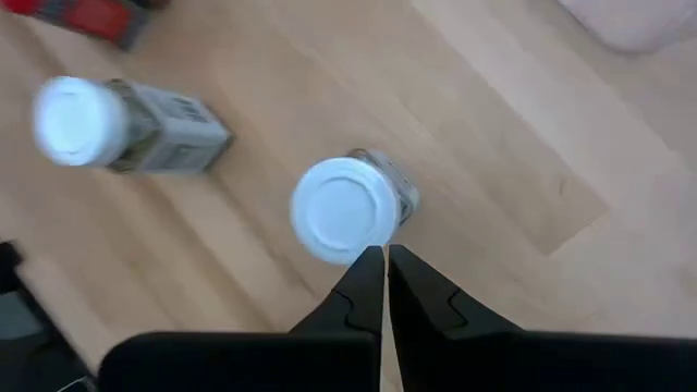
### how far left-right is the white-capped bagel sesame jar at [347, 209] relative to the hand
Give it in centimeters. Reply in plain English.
1.2 centimetres to the left to line up with the white-capped bagel sesame jar at [347, 209].

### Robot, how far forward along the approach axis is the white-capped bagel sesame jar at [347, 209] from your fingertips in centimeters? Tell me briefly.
I'd say 4.1 centimetres.

